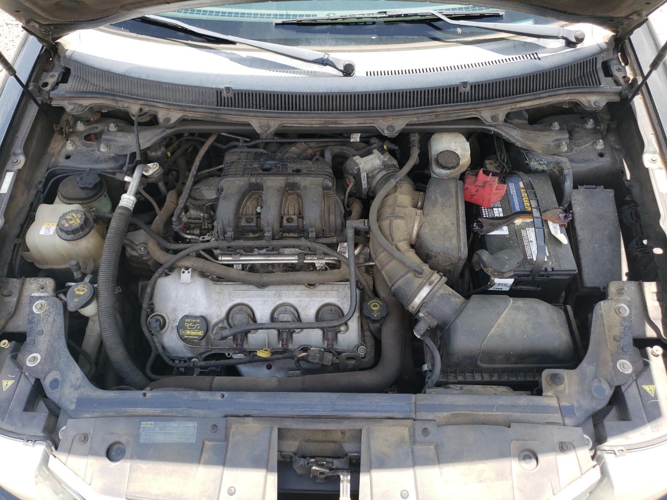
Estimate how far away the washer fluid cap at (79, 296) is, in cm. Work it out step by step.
Edges: (81, 281), (81, 308)
Physical size ≈ 5.9 cm
Size in the image = 308 - 281 = 27 px
Focal length ≈ 500 px
Distance = focal length * physical size / size in the image = 500 * 5.9 / 27 = 109.3 cm
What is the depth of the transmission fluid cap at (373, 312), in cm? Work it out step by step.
Edges: (374, 297), (374, 323)
Physical size ≈ 6.1 cm
Size in the image = 323 - 297 = 26 px
Distance = focal length * physical size / size in the image = 500 * 6.1 / 26 = 117.3 cm
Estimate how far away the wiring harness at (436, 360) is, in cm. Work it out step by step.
Edges: (423, 336), (425, 392)
Physical size ≈ 12.0 cm
Size in the image = sqrt((425 - 423)^2 + (392 - 336)^2) = 56 px
Distance = focal length * physical size / size in the image = 500 * 12.0 / 56 = 107.1 cm
